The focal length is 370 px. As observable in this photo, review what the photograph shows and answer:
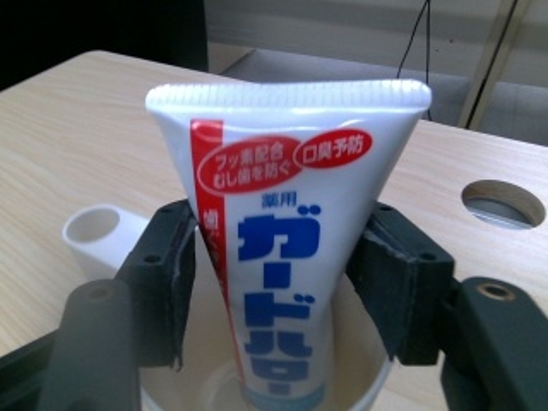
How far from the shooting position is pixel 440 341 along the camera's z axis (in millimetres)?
76

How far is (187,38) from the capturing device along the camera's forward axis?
3.555ft

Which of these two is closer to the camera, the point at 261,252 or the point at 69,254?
the point at 261,252

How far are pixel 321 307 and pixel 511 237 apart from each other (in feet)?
0.70

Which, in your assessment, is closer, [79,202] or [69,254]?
[69,254]

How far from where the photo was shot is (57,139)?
1.175ft

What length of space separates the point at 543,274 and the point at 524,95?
1627 millimetres

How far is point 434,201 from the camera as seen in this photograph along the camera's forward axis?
0.28m

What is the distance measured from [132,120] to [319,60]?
136.6 cm

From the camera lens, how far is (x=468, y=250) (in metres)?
0.24

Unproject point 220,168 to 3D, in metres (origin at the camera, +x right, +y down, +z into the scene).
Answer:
(-0.011, -0.007, 0.072)

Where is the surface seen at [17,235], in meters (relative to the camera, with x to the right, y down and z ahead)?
(-0.193, 0.023, 0.262)

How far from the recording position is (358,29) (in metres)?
1.32

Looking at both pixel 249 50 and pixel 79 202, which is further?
pixel 249 50

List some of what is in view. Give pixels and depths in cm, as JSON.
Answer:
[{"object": "white toothpaste tube", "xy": [288, 232], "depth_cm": 7.8}]

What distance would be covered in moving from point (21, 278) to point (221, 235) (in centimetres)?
22.5

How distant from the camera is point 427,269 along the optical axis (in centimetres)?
7.2

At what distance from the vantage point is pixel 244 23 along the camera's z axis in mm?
1465
